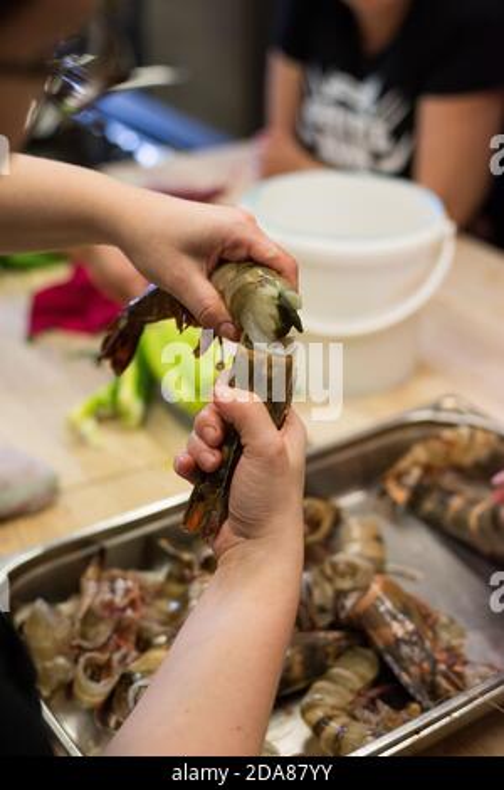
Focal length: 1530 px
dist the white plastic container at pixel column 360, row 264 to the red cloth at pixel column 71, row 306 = 43 cm
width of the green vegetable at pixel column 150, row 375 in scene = 10 cm
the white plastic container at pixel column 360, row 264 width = 27 cm
